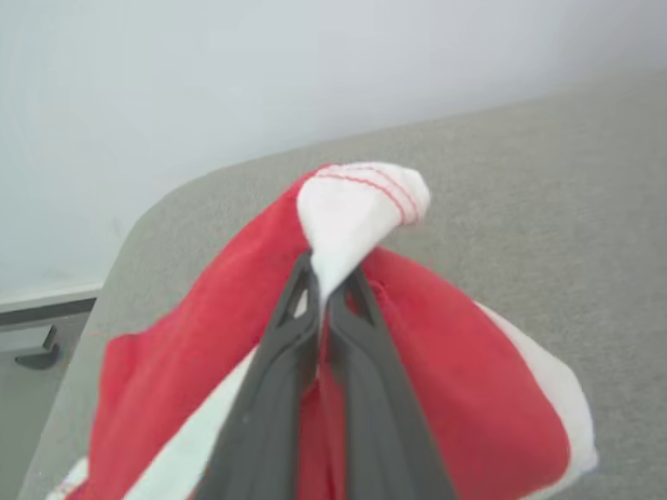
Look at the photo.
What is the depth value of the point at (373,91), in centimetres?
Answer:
44.7 centimetres
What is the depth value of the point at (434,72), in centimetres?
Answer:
43.2 centimetres
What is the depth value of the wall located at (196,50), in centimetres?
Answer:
41.5 centimetres
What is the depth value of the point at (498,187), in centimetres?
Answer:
27.1 centimetres
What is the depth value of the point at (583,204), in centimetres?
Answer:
24.3 centimetres
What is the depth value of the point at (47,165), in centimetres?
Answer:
50.9 centimetres
